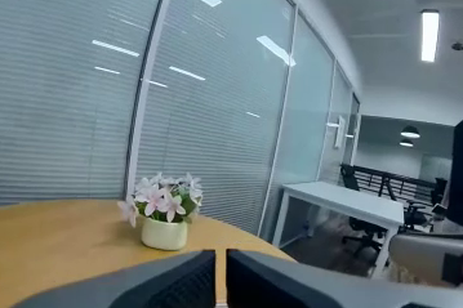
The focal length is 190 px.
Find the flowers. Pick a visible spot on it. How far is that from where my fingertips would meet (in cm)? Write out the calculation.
Where the fingertips would meet: at (234, 248), depth ≈ 11.0 cm
Flowers: at (161, 200), depth ≈ 44.7 cm
Ahead = object depth − fingertip depth = 44.7 − 11.0 = 33.7 cm
Right of the fingertips ≈ -14.9 cm
Down from the fingertips ≈ 4.6 cm
Total distance = √(ahead² + right² + down²) = √(33.7² + (-14.9)² + 4.6²) = 37.1 cm
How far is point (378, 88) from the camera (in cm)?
326.7
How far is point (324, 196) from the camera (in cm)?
143.3
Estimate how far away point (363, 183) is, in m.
3.993
